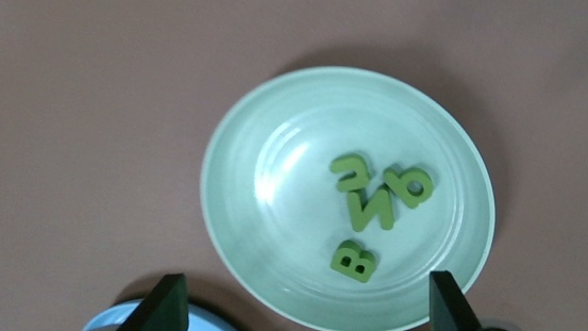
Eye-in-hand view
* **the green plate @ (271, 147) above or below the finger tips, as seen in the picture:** Above.
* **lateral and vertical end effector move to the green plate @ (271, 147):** Left 1.3 inches / up 1.2 inches.
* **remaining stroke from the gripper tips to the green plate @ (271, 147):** 5.0 inches.
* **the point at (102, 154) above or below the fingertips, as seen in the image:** Above.
